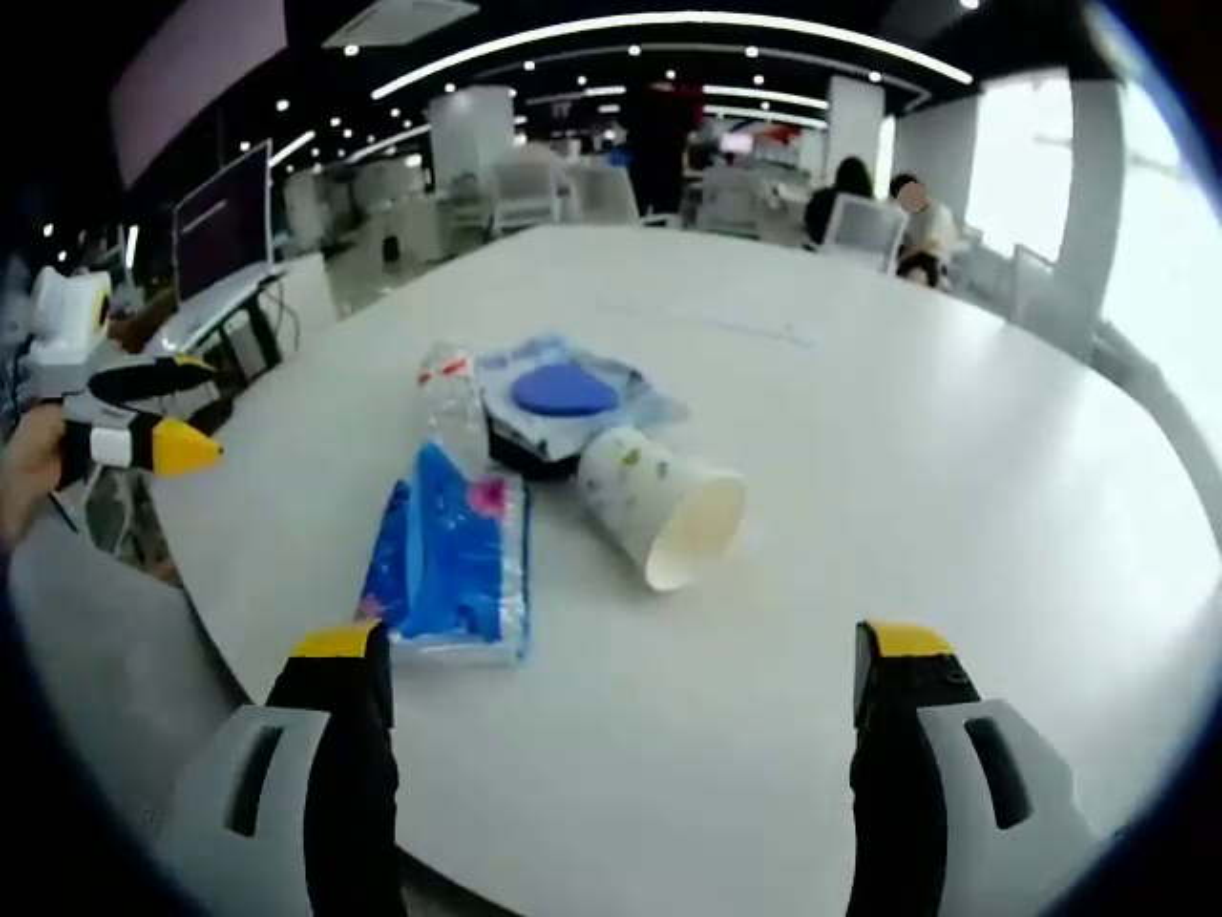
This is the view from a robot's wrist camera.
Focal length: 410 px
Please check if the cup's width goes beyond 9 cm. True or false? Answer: False.
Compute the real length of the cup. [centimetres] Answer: 9.3 cm.
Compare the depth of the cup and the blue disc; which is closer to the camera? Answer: The cup.
